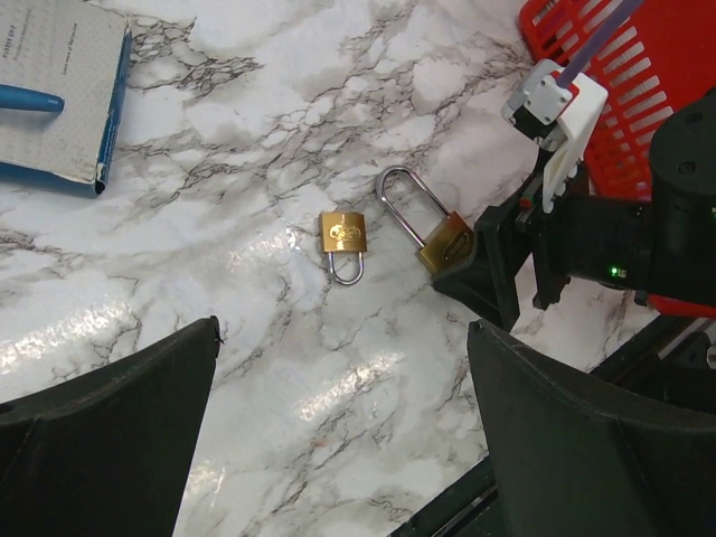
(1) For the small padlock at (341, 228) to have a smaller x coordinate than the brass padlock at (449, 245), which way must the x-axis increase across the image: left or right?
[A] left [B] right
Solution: [B] right
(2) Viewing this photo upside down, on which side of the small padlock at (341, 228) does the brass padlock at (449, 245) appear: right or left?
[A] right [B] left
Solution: [B] left
